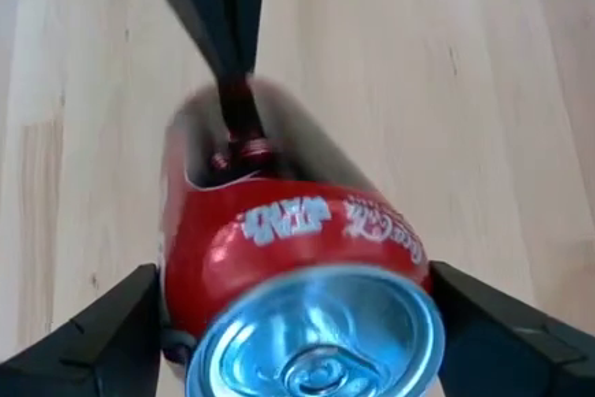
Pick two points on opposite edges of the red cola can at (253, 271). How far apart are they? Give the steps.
Real size ~ 5.0 cm
Opposite edges: (163, 292), (416, 235)
Size in the image = sqrt((416 - 163)**2 + (292 - 235)**2) = 259 px
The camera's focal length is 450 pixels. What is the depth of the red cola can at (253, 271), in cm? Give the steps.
Depth = focal length * real size / size in the image = 450 * 5.0 / 259 = 8.7 cm
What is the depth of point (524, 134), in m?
0.32
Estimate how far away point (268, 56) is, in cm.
34.9
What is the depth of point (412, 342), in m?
0.08
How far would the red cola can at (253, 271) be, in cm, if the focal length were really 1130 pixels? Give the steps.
Depth = focal length * real size / size in the image = 1130 * 5.0 / 259 = 21.8 cm
